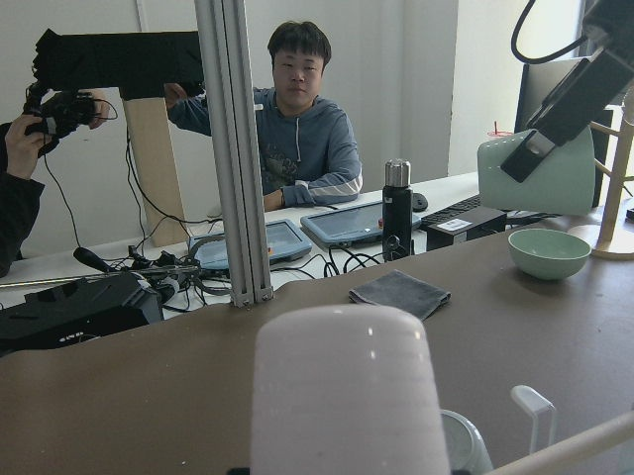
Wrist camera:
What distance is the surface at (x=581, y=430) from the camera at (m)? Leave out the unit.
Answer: 0.494
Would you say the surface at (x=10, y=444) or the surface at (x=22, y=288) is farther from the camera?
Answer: surface at (x=22, y=288)
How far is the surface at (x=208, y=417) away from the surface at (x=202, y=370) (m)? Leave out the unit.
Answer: 0.089
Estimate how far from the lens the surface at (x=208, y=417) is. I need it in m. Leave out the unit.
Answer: 0.539
